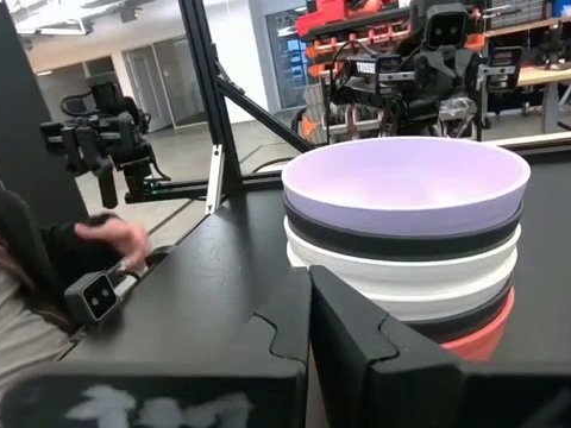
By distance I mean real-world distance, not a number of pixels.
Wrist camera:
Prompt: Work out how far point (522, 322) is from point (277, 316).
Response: 321 millimeters

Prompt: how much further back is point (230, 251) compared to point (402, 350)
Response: 476 millimeters

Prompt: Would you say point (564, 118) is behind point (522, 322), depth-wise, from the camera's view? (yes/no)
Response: yes

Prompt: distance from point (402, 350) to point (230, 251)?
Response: 487 millimeters

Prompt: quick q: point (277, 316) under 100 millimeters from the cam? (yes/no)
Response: yes

